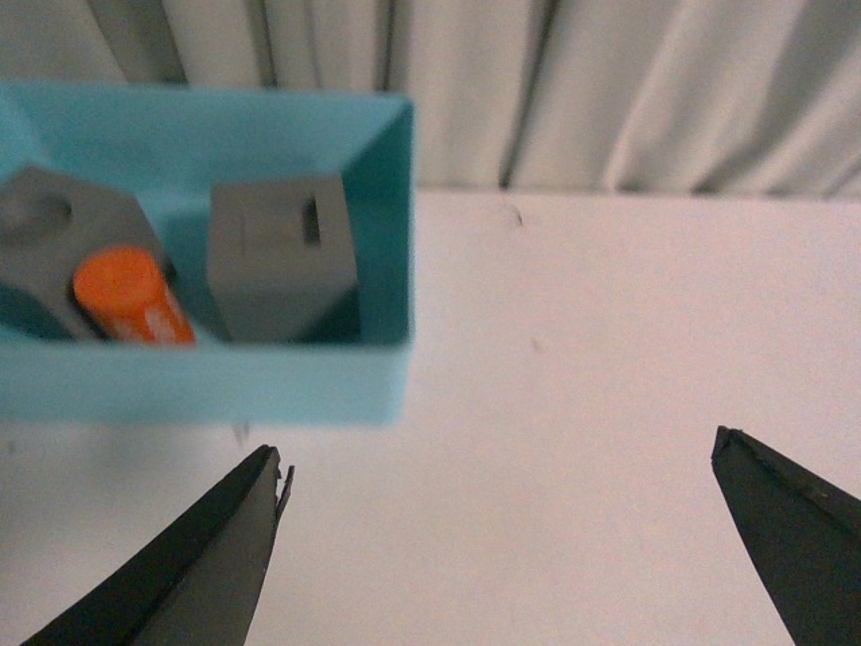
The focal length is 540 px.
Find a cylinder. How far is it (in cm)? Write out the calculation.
Location: (128, 300)
Edge pixels: (96, 325), (169, 285)
Apparent span = sqrt((169 - 96)^2 + (325 - 285)^2) = 83 px
True span ≈ 4.9 cm
Depth = focal length * true span / apparent span = 540 * 4.9 / 83 = 31.9 cm
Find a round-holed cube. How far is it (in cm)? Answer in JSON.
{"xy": [47, 248], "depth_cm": 33.5}
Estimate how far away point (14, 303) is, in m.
0.333
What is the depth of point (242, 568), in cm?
8.4
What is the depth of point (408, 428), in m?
0.375
